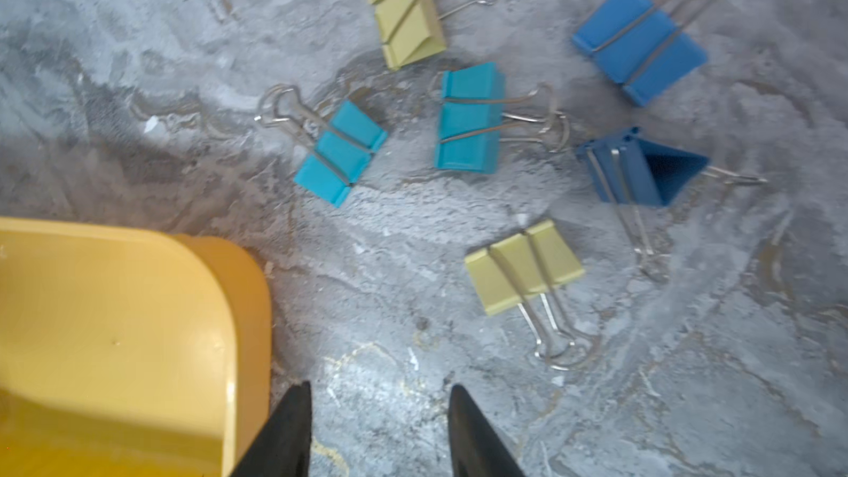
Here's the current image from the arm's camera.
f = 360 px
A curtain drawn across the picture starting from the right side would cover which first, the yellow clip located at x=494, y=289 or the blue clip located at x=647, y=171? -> The blue clip
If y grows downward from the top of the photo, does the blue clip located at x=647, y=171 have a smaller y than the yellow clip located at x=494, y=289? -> Yes
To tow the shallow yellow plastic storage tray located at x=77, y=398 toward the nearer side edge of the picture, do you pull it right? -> No
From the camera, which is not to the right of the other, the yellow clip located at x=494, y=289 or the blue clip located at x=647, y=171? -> The yellow clip
